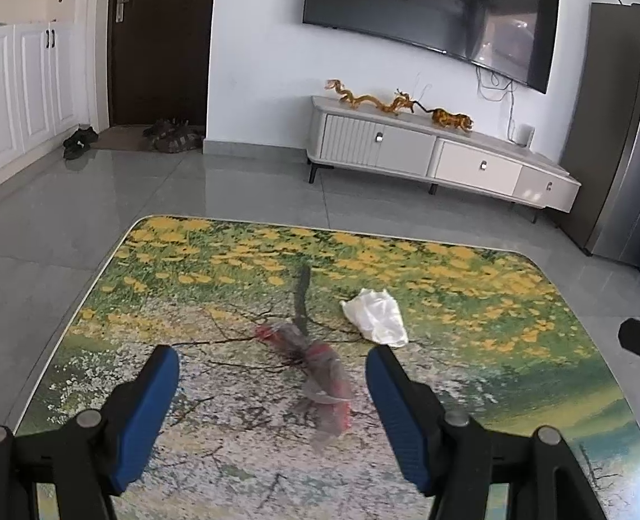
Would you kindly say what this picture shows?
It shows a robot's gripper arms over a floral-printed surface holding a few crumpled items, in a room with a television and a low cabinet.
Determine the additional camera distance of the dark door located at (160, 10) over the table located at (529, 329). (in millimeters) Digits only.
1457
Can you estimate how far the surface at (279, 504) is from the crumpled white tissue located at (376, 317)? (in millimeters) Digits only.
187
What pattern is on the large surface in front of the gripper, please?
It has a printed nature scene with yellow flowers, greenery and branches covered in pale blossoms.
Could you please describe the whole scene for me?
The photo shows a living room with a grey tiled floor, where two black gripper arms with blue pads reach over a surface printed with a colourful landscape. A crumpled white item and a blurry, clear and red plastic-like item are on or above that surface. Behind it are a low TV cabinet with golden ornaments, a wall-mounted television, a dark door and some shoes.
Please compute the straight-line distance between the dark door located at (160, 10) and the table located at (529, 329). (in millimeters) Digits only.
2745
